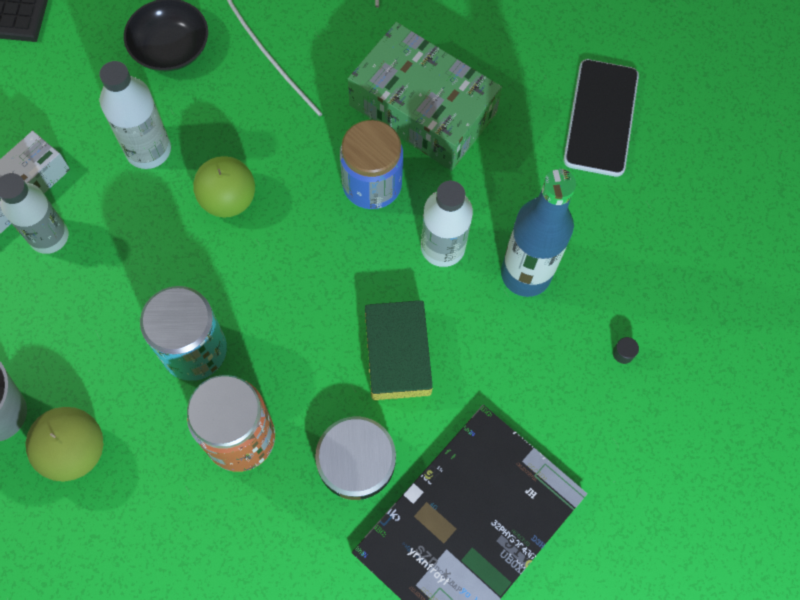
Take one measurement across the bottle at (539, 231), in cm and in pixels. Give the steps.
Real span ≈ 5.7 cm
Endpoints: (515, 223), (568, 241)
Span in pixels = sqrt((568 - 515)^2 + (241 - 223)^2) = 56 px
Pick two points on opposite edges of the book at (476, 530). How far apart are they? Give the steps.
Real span ≈ 14.5 cm
Endpoints: (417, 478), (522, 571)
Span in pixels = sqrt((522 - 417)^2 + (571 - 478)^2) = 140 px
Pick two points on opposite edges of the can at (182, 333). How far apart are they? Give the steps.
Real span ≈ 7.0 cm
Endpoints: (154, 351), (214, 315)
Span in pixels = sqrt((214 - 154)^2 + (351 - 315)^2) = 70 px
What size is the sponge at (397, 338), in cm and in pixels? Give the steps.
Real span ≈ 10.8 cm
Endpoints: (394, 302), (402, 397)
Span in pixels = sqrt((402 - 394)^2 + (397 - 302)^2) = 95 px
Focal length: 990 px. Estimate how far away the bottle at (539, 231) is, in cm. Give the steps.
Distance from the camera = focal length * real span / span in pixels = 990 * 5.7 / 56 = 100.8 cm
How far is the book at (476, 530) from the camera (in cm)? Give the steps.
Distance from the camera = focal length * real span / span in pixels = 990 * 14.5 / 140 = 102.5 cm
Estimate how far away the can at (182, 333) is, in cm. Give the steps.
Distance from the camera = focal length * real span / span in pixels = 990 * 7.0 / 70 = 99.0 cm
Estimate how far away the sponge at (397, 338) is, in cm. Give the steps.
Distance from the camera = focal length * real span / span in pixels = 990 * 10.8 / 95 = 112.5 cm
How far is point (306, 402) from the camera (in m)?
1.097
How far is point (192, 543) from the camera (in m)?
1.042
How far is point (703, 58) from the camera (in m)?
1.261
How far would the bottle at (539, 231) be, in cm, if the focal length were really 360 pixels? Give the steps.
Distance from the camera = focal length * real span / span in pixels = 360 * 5.7 / 56 = 36.6 cm
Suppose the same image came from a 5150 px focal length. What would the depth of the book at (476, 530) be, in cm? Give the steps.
Distance from the camera = focal length * real span / span in pixels = 5150 * 14.5 / 140 = 533.4 cm
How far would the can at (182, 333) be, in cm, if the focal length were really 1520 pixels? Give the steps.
Distance from the camera = focal length * real span / span in pixels = 1520 * 7.0 / 70 = 152.0 cm
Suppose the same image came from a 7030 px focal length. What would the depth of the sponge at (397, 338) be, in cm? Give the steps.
Distance from the camera = focal length * real span / span in pixels = 7030 * 10.8 / 95 = 799.2 cm
